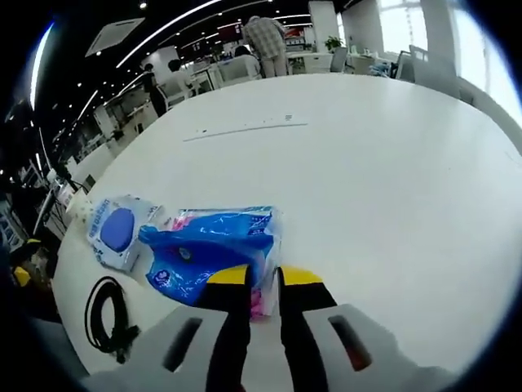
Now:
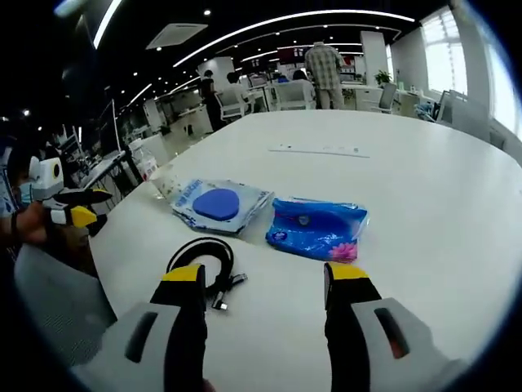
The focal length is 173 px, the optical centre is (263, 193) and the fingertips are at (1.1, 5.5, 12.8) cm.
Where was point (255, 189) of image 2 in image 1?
[147, 204]
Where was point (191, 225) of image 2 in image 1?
[99, 260]
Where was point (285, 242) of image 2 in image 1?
[169, 285]
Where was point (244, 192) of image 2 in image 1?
[138, 209]
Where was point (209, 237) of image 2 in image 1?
[108, 276]
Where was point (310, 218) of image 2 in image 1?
[190, 251]
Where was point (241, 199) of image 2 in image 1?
[135, 220]
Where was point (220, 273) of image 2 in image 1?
[115, 324]
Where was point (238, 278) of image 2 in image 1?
[134, 331]
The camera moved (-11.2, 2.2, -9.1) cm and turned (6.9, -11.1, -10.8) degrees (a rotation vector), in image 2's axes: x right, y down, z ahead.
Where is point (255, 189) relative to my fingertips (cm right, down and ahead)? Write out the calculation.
Same point in image 1: (147, 204)
Lens distortion: too large to triangulate
Estimated depth ~ 32.5 cm
Right of the camera ~ -1.5 cm
Down from the camera ~ -0.6 cm
Offset = (right, down, depth) - fingertips = (-1.5, -0.6, 32.5) - (1.1, 5.5, 12.8) = (-2.6, -6.1, 19.7) cm
Between the fingers? no
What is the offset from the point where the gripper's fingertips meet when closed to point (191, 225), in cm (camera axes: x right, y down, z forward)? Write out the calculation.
Same point in image 1: (99, 260)
Lens distortion: too large to triangulate
Estimated depth ~ 29.0 cm
Right of the camera ~ -13.1 cm
Down from the camera ~ 5.9 cm
Offset = (right, down, depth) - fingertips = (-13.1, 5.9, 29.0) - (1.1, 5.5, 12.8) = (-14.2, 0.4, 16.2) cm
Between the fingers? no
